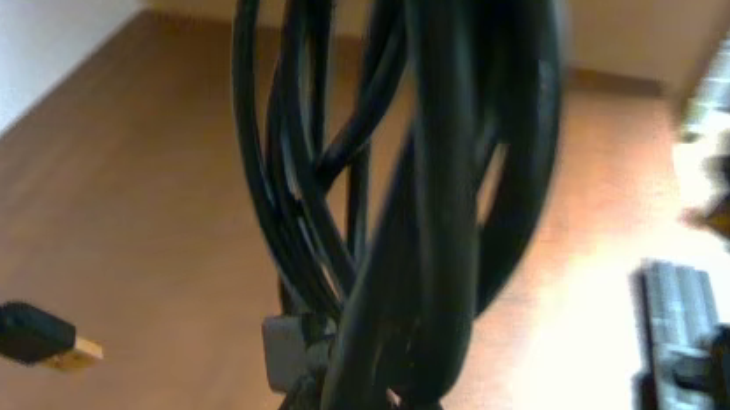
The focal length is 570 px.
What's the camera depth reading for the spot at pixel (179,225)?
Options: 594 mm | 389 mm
594 mm
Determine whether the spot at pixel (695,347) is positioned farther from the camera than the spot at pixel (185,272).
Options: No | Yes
No
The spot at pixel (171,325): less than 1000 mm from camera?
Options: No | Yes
Yes
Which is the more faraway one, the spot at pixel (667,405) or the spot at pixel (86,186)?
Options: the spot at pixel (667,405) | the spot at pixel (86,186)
the spot at pixel (86,186)
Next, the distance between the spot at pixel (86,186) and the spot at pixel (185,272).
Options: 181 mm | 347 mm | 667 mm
181 mm
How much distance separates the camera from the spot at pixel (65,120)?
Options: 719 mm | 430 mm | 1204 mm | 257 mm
719 mm
